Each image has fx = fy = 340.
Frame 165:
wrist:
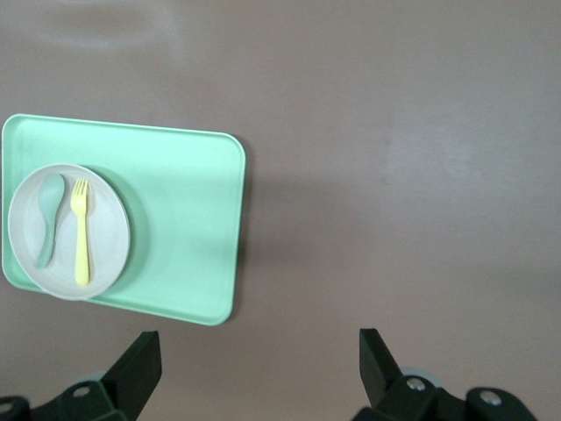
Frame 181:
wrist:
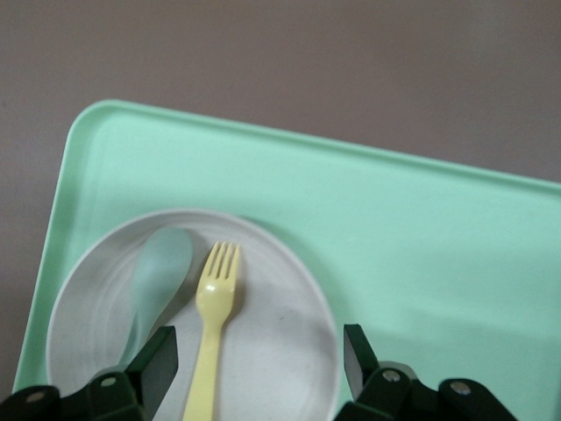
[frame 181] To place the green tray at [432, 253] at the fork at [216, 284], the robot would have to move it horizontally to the left in the image.
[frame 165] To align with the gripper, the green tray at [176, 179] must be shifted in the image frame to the right.
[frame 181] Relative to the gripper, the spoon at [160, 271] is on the left.
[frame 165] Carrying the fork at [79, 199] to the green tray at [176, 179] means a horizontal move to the right in the frame.
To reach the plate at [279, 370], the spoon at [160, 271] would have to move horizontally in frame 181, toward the right.
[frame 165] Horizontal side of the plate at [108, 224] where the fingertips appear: right
